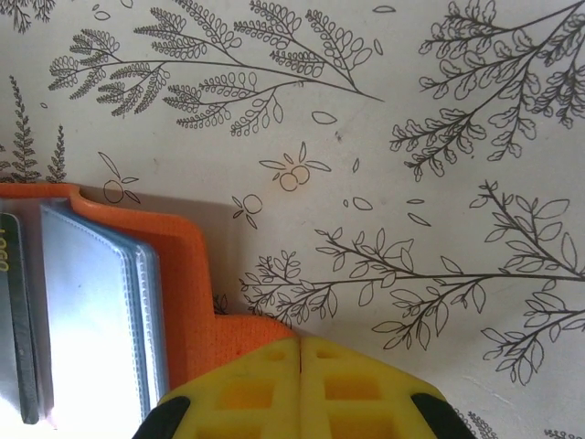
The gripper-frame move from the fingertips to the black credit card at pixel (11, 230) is 9.4 cm left, 1.9 cm up and 3.5 cm forward.
